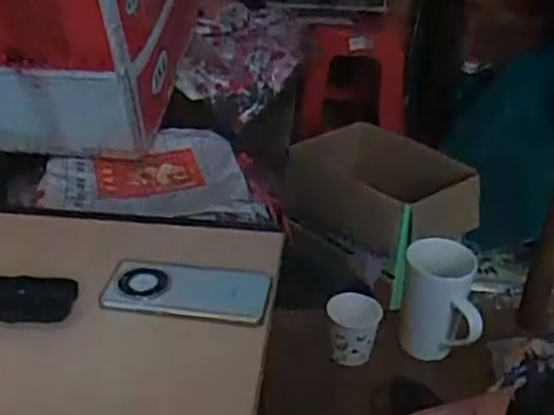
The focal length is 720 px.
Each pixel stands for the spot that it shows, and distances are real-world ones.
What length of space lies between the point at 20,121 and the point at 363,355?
2.402 feet

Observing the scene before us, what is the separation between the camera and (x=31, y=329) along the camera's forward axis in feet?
2.219

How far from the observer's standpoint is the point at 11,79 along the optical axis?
3.900 feet

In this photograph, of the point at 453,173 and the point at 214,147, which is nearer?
the point at 214,147

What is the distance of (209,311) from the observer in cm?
70.2

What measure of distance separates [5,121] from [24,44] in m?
0.191

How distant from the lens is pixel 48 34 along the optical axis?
1.084 meters

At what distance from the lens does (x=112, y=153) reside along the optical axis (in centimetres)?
130.7

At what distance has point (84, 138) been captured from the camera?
128.4 centimetres

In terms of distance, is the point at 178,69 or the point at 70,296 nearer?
the point at 70,296

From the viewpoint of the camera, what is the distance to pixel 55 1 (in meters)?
1.009

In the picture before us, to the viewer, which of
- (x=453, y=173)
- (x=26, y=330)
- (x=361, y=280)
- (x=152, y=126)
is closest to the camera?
(x=26, y=330)

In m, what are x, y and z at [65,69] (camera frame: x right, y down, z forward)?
(-0.340, -0.222, 1.154)

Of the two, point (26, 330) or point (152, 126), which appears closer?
point (26, 330)

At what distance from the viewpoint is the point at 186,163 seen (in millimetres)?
1319

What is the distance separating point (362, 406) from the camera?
2.963 ft

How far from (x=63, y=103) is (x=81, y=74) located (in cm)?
8.7

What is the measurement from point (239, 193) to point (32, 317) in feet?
1.957

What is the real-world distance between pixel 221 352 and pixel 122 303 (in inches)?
4.40

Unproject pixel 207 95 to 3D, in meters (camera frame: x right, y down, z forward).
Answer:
(-0.148, -0.239, 1.530)

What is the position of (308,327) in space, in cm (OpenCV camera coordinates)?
(4.2, 16.0, 96.0)

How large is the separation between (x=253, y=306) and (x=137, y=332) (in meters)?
0.114

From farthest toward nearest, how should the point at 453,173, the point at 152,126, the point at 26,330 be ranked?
the point at 453,173 → the point at 152,126 → the point at 26,330
